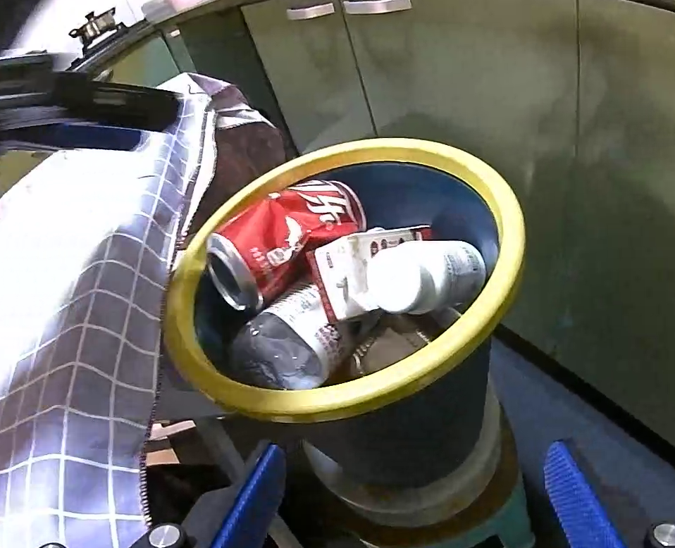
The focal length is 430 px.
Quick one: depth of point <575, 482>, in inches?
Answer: about 3.1 inches
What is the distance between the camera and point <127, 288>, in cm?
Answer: about 26.2 centimetres
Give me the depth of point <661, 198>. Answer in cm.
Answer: about 36.0 centimetres
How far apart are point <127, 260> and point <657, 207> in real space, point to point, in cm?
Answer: about 49.2 centimetres
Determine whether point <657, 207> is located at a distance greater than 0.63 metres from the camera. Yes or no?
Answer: no
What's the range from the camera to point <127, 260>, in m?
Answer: about 0.275 metres
